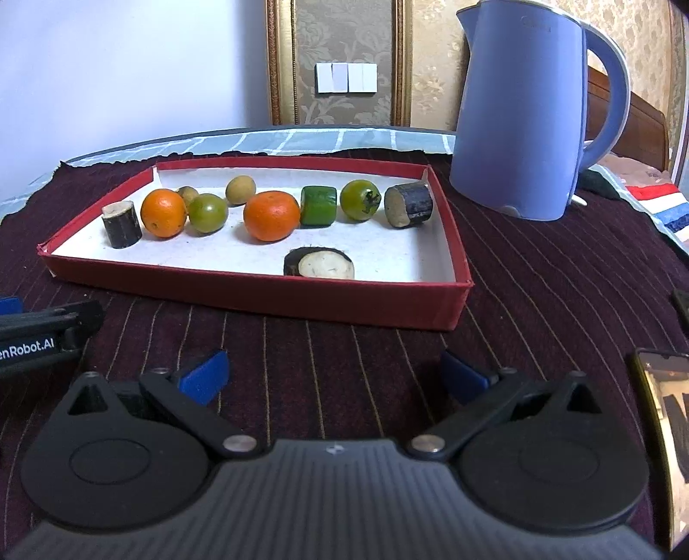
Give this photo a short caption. Fruit and vegetable pieces on a table
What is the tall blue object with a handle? A kettle or pitcher
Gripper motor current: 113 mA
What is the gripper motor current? 113 mA
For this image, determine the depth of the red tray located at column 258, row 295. 16.8 cm
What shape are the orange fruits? Round
